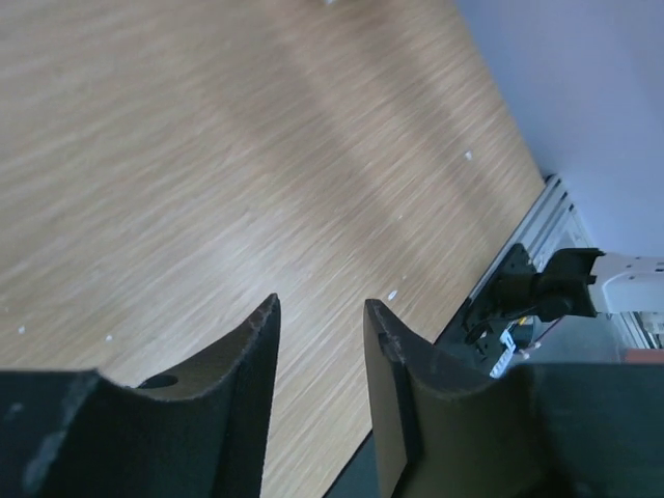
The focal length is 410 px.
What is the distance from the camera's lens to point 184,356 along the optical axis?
0.368 m

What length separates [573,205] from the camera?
0.802 m

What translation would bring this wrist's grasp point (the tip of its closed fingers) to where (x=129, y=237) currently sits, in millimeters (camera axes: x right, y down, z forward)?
(-176, -31, 207)

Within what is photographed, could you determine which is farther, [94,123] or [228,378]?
[94,123]

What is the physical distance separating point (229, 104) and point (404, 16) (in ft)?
1.109

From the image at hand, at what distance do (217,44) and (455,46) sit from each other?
418 mm

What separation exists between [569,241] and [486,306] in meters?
0.305

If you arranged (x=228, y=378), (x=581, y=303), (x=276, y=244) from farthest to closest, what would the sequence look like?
(x=581, y=303) > (x=276, y=244) > (x=228, y=378)

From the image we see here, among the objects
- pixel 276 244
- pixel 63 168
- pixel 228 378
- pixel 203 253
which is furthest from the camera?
pixel 276 244

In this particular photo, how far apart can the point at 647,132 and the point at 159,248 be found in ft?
2.433

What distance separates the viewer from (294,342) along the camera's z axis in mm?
431

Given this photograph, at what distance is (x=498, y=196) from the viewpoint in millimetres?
672

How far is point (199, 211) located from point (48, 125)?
0.456 feet

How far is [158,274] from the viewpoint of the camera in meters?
0.365

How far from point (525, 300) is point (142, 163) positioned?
50.8cm

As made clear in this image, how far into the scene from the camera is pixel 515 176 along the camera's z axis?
2.322 ft

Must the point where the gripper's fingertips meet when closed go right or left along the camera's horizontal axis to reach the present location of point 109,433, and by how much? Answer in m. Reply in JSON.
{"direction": "left", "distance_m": 0.018}

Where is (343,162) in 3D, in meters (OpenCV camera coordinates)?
(0.013, -0.109, 0.501)

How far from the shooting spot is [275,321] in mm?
134

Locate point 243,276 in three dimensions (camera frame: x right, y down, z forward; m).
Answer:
(-0.090, 0.025, 0.410)

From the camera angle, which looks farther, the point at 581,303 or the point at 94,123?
the point at 581,303

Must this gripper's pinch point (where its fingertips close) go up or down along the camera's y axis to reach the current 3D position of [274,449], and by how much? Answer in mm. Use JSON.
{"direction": "down", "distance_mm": 179}

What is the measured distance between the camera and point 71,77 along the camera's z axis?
347 millimetres

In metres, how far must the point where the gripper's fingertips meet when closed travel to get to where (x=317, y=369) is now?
0.314

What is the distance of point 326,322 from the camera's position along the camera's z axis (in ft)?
1.498

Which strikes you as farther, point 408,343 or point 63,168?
point 63,168

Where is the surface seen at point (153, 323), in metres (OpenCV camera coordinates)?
(-0.159, 0.063, 0.357)
